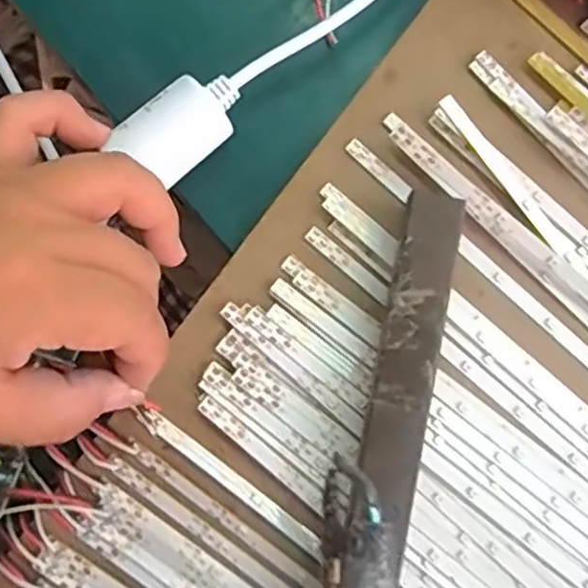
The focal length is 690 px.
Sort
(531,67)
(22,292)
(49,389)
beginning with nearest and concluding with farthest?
(22,292), (49,389), (531,67)

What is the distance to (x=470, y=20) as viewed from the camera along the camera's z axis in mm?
272

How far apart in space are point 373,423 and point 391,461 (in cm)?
1.4

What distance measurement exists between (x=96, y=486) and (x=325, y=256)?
117mm

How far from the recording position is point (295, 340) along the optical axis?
0.841 feet

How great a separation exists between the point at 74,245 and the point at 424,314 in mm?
119

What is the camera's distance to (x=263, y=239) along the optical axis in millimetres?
262

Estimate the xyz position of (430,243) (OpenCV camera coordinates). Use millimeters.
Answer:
(49, -19, 243)

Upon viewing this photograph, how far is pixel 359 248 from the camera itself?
26.3cm

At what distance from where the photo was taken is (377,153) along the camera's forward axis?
0.868ft

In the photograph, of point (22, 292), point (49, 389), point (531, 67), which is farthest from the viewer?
point (531, 67)

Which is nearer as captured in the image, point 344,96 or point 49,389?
point 49,389

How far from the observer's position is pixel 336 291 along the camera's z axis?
0.858 feet

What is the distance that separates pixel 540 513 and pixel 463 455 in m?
0.03

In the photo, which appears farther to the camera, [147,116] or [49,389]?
[147,116]

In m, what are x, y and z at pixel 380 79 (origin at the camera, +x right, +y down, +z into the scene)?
(0.035, -0.087, 0.269)

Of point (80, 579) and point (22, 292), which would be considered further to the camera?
point (80, 579)

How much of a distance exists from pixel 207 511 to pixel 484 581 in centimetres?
10.1

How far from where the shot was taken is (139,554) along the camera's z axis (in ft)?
0.84

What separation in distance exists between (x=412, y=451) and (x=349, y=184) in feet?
0.33

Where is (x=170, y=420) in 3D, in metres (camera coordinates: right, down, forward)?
(-0.045, 0.045, 0.260)

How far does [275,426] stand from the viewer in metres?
0.26

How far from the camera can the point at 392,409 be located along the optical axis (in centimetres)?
24.1
